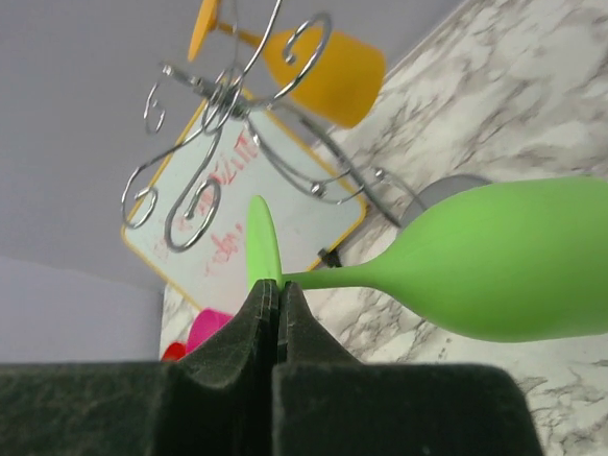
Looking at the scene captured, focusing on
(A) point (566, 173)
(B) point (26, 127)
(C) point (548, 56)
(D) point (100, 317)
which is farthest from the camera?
(D) point (100, 317)

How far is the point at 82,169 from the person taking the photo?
74.2cm

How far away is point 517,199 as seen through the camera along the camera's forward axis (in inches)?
6.62

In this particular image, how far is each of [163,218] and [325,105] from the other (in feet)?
1.269

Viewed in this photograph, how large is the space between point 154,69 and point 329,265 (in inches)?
15.40

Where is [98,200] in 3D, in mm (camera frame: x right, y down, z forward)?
(-416, -55, 817)

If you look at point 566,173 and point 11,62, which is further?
point 11,62

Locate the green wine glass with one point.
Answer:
(503, 259)

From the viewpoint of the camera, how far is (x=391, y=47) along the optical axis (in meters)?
0.655

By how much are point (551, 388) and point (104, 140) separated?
0.719 meters

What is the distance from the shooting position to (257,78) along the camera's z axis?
651 millimetres

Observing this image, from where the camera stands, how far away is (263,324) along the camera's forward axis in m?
0.098

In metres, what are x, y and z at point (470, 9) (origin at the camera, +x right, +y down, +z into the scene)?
(0.239, -0.312, 0.590)

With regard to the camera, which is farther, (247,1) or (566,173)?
(247,1)

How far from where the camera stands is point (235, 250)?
651 millimetres

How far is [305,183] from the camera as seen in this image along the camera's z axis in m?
0.582

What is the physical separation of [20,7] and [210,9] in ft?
1.156

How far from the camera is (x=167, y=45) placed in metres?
0.583
